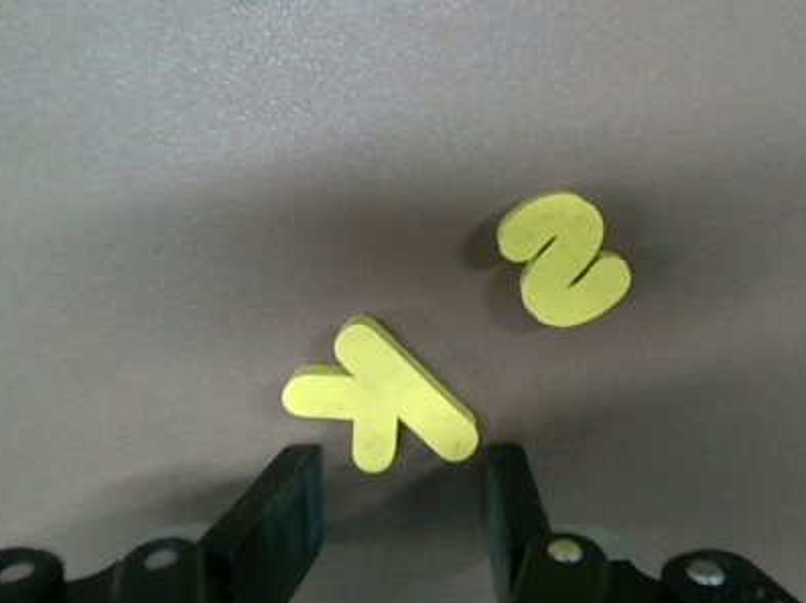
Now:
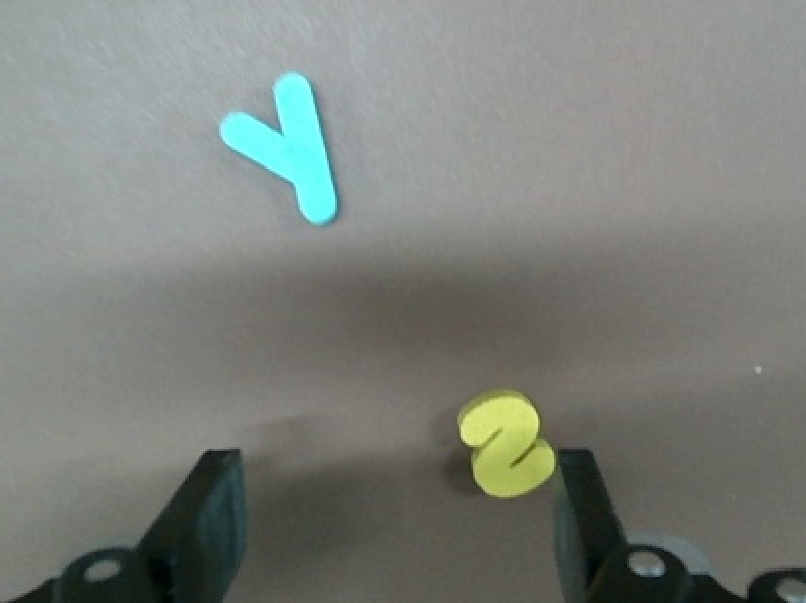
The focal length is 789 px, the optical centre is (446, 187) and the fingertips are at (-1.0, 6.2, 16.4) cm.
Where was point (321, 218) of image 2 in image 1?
out of view
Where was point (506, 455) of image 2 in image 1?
[563, 271]
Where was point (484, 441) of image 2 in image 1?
[532, 255]
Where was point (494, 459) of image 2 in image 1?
[547, 278]
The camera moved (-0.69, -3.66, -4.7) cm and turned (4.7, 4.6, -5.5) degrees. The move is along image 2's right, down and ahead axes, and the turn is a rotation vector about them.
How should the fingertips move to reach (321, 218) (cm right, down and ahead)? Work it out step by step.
In image 1: out of view, so can't triangulate
Estimated depth ≈ 18.4 cm
Right of the camera = (x - centre x) * depth / focal length = (321 - 446) * 18.4 / 789 = -2.9 cm
Down from the camera = (y - centre y) * depth / focal length = (218 - 187) * 18.4 / 789 = 0.7 cm
From the fingertips = (right, down, depth) - fingertips = (-2.9, 0.7, 18.4) - (-1.0, 6.2, 16.4) = (-1.9, -5.5, 2.0) cm
Between the fingers? no
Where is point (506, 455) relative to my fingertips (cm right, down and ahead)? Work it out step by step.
In image 1: (563, 271)
Lens distortion: small
With the camera's turn undone = (563, 271) rotated by (-4.7, -4.6, 5.5) degrees = (488, 344)
Disparity in y = 344 - 455 = -111 px
Pixels from centre = 344 - 187 = 157 px
Depth = (focal length * move down - pixels from centre * move ahead) / disparity = (789 * (-3.66) - 157 * (-4.7)) / (-111) = (-2887.74 - (-737.9)) / (-111) = -2149.84 / (-111) = 19.4 cm
Right of the camera = (x - centre x) * depth / focal length = (506 - 446) * 19.4 / 789 = 1.5 cm
Down from the camera = (y - centre y) * depth / focal length = (455 - 187) * 19.4 / 789 = 6.6 cm
From the fingertips = (right, down, depth) - fingertips = (1.5, 6.6, 19.4) - (-1.0, 6.2, 16.4) = (2.5, 0.4, 3.0) cm
Between the fingers? no
